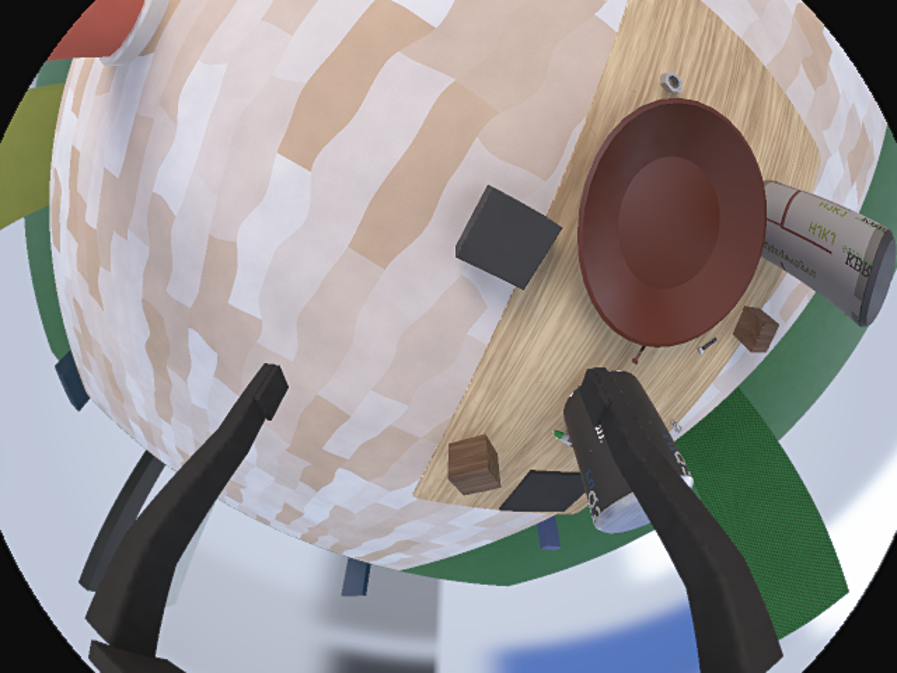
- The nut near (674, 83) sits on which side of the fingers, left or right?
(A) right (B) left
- A
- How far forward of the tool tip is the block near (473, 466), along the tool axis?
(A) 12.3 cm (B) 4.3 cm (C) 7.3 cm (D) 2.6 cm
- C
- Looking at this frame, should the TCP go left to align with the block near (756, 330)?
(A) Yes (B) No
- B
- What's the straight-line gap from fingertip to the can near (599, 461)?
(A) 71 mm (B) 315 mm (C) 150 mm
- C
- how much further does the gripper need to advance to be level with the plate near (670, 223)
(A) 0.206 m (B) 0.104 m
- B
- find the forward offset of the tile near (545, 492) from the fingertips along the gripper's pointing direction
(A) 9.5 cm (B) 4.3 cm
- A
